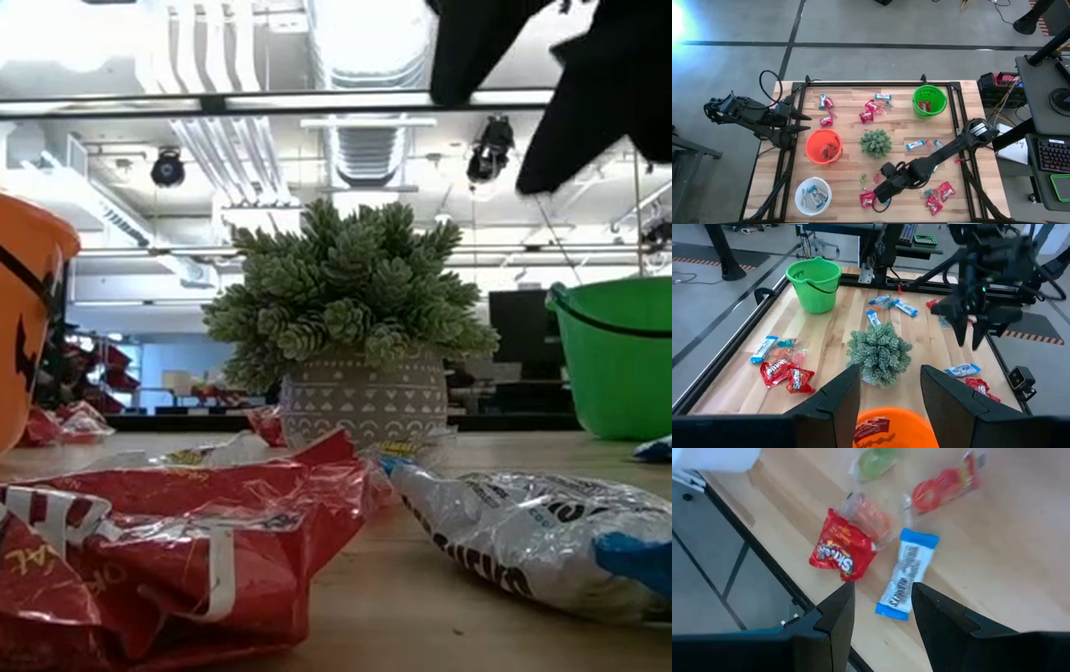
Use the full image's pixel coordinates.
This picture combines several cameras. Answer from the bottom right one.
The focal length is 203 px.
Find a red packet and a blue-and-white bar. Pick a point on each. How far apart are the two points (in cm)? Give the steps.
Red packet: pixel (842, 551), depth ≈ 21.1 cm
Blue-and-white bar: pixel (906, 572), depth ≈ 18.4 cm
Offset across the image ≈ 6.5 cm
Depth offset = 21.1 - 18.4 = 2.7 cm
Straight-line distance = √(offset across the image² + depth offset²) = √(6.5² + 2.7²) = 7.0 cm
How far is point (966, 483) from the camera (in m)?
0.160
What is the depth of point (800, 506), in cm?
24.7
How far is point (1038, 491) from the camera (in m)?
0.144
